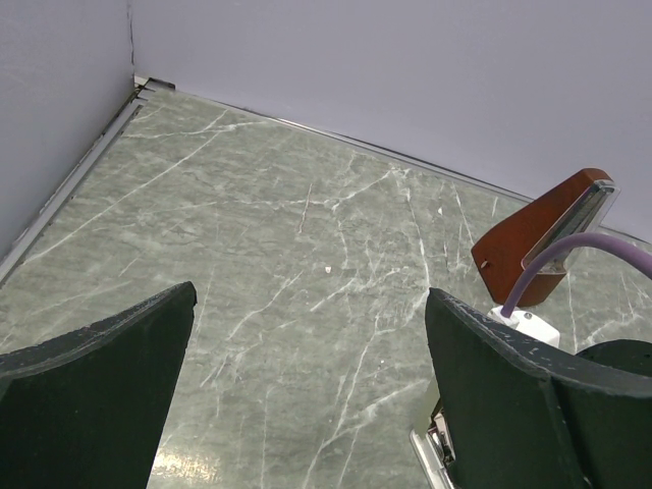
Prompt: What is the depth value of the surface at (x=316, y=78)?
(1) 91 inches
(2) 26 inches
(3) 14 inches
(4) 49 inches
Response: 2

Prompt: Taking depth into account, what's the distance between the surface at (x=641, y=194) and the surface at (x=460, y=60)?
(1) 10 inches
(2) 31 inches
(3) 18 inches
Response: 3

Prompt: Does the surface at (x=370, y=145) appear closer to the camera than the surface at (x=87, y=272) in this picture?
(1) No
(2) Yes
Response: 1

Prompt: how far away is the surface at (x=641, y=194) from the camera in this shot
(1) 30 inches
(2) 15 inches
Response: 1

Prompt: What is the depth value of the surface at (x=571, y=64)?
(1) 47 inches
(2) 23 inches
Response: 2

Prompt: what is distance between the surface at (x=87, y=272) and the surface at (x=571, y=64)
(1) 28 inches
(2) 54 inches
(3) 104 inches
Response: 1

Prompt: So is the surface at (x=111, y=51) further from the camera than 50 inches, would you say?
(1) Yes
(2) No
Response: 2

